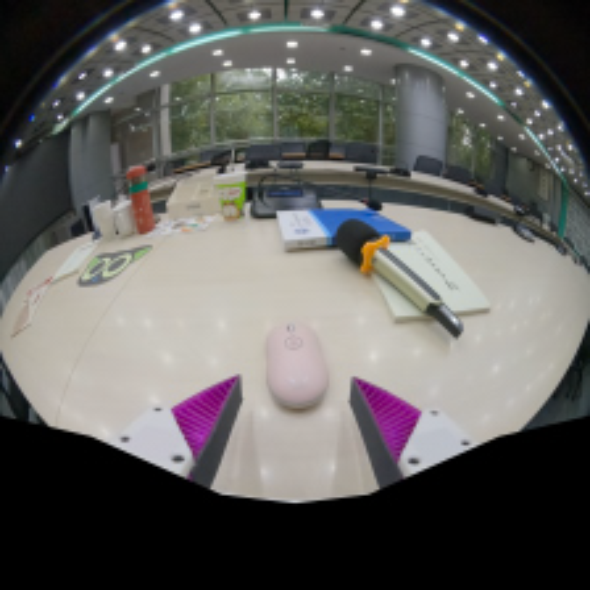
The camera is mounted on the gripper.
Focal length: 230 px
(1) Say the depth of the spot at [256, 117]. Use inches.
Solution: 153 inches
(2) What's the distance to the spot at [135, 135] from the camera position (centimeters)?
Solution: 327 centimeters
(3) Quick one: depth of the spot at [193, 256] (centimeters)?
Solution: 45 centimeters
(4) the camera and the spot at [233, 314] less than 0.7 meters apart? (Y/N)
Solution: Y
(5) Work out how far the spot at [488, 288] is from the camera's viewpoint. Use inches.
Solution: 14 inches
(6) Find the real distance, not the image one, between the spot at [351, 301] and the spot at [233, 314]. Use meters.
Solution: 0.17 meters
